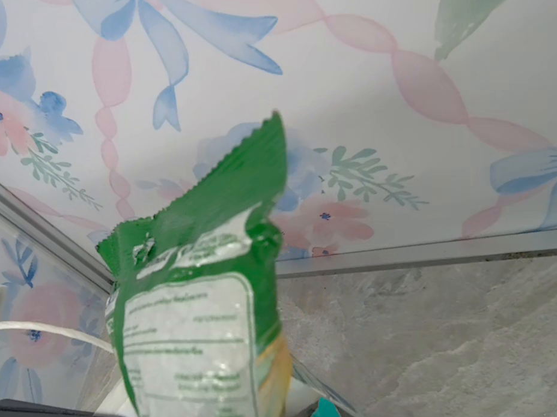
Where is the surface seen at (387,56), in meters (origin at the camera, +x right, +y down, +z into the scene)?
(0.084, -0.115, 0.370)

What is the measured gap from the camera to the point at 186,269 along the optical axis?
0.255ft

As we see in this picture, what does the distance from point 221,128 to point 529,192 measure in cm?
31.5

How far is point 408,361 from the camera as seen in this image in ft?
1.430

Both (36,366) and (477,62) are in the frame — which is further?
(36,366)

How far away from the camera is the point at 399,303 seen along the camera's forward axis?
478mm

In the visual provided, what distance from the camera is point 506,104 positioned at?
38.9cm

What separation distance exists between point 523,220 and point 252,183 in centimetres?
47.6

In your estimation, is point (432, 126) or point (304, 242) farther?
point (304, 242)

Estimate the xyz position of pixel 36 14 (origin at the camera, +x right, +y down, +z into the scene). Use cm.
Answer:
(-23.0, -17.1, 37.0)

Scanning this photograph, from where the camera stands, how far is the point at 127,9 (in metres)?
0.361

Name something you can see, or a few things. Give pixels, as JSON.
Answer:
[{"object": "white cord handle", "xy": [12, 326]}]

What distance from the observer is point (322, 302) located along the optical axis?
518 millimetres

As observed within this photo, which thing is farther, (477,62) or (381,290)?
(381,290)

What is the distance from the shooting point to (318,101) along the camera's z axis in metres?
0.408

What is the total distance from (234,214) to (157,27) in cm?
34.3

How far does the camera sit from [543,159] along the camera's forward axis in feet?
1.391

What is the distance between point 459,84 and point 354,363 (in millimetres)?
275
